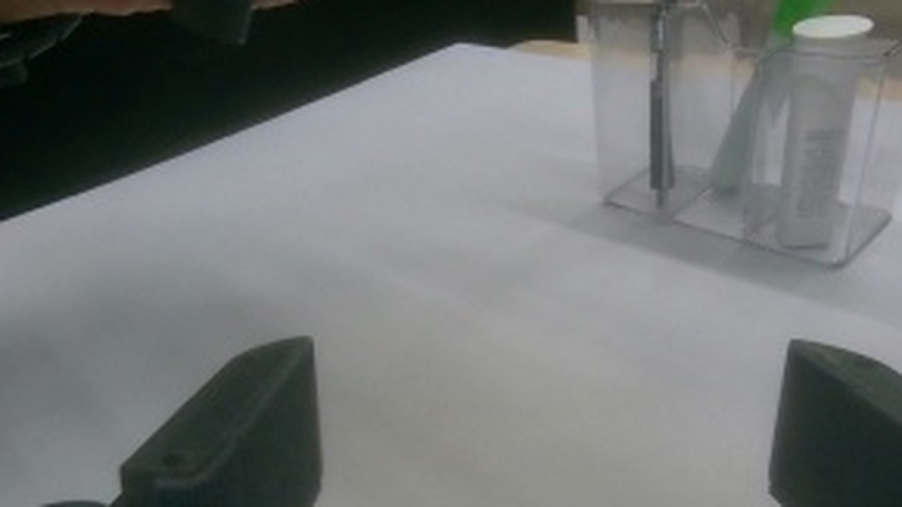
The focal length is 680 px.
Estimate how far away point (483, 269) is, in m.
0.321
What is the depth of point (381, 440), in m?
0.240
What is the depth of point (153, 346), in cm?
31.0
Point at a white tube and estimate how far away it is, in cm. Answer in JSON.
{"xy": [825, 35], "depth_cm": 24.3}
